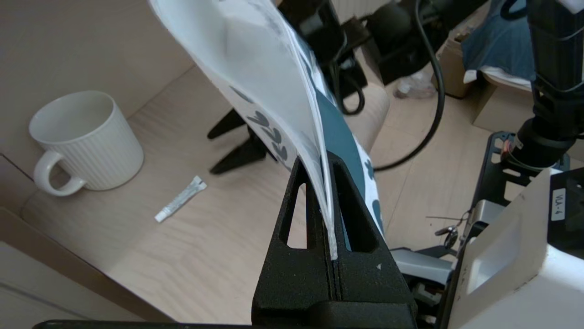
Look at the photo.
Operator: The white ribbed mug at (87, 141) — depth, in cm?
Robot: Around 33.6 cm
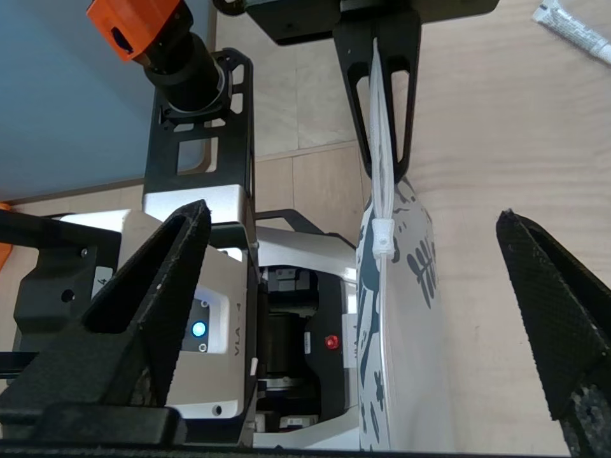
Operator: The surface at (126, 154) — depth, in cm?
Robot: Around 135.1 cm
